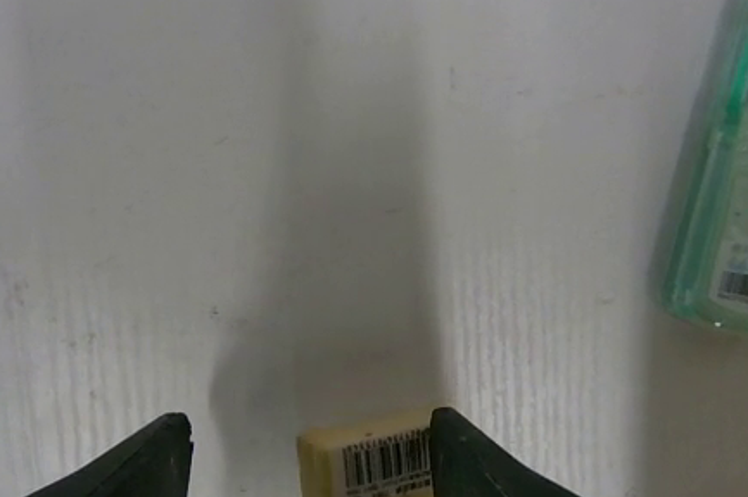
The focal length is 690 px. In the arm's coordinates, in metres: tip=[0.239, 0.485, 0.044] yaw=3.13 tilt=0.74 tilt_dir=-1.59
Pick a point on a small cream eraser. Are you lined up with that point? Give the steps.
Small cream eraser: pixel (365, 475)
Where the gripper would land if lowered straight down: (311, 410)
Gap right in the image ≈ 0.012 m
Gap up in the image ≈ -0.011 m
Image right, in the arm's axes = (cos(yaw), sin(yaw)) = (cos(3.13), sin(3.13)) = (-1.000, 0.012)
Image up, in the arm's axes = (-sin(yaw), cos(yaw)) = (-0.012, -1.000)
Move = gap right × image right + gap up × image up = 0.012 × (-1.000, 0.012) + (-0.011) × (-0.012, -1.000) = (-0.012, 0.011) m
New position = tip + move = (0.239, 0.485) + (-0.012, 0.011) = (0.227, 0.496) m
Distance to move = √((-0.012)² + 0.011²) = 0.016 m
Lined up (within 0.02 m)? 0.016 < 0.02, so yes
